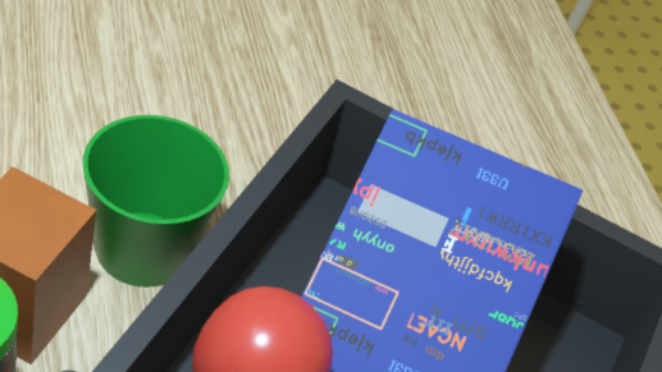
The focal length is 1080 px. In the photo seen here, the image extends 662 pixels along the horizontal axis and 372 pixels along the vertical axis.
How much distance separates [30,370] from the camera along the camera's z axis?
605 millimetres

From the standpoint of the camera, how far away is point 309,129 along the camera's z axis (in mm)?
684

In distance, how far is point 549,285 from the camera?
0.729m

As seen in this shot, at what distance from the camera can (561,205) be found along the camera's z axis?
61.6cm

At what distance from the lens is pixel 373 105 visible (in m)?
0.713

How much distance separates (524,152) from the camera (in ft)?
2.731

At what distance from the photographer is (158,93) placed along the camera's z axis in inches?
30.76

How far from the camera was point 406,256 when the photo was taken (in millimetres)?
606

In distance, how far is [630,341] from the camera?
69.7 cm
